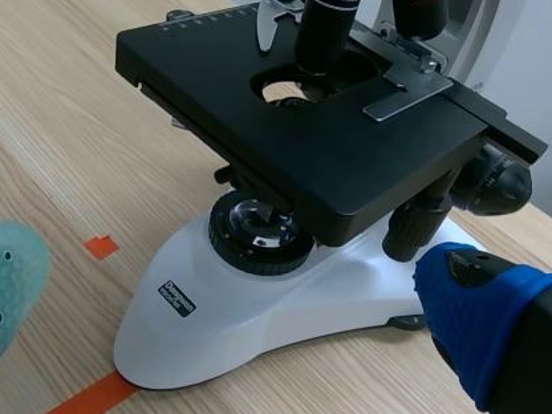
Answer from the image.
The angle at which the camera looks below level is 41°.
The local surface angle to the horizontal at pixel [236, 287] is 33°.
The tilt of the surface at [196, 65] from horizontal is 2°.
